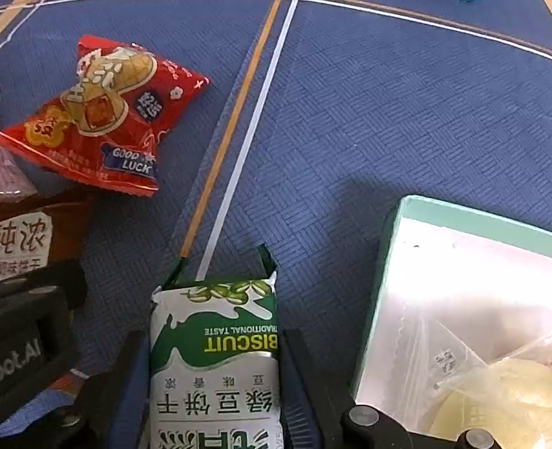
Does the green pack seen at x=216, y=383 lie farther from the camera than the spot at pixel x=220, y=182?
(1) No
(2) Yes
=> 1
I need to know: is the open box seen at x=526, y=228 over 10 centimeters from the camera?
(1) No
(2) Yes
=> 2
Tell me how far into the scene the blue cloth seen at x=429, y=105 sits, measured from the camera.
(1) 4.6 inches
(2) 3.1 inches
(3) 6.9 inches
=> 3
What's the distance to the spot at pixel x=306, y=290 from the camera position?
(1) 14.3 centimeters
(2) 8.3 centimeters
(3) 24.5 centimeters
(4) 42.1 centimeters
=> 1
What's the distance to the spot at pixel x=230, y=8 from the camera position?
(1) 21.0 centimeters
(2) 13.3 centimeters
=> 1
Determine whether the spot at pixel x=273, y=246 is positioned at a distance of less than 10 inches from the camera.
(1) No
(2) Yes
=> 2
